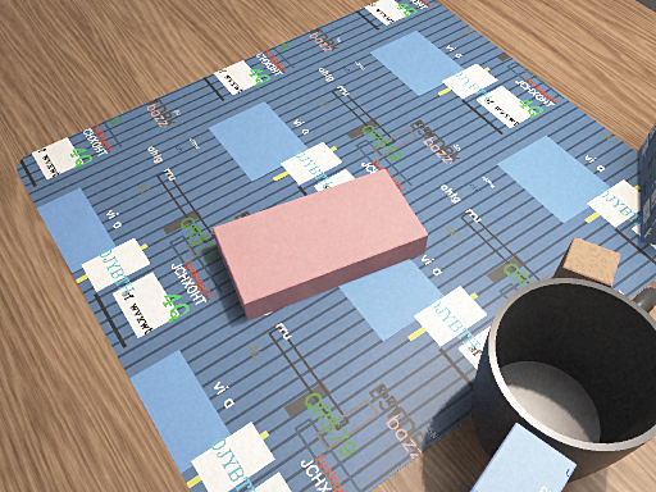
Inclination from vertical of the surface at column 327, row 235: 90 deg
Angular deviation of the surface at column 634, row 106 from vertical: 90 deg
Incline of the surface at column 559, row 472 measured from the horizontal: 0 deg
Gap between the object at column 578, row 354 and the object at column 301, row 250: 95 mm
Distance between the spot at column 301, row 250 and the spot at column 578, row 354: 193 mm
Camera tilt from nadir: 35 deg
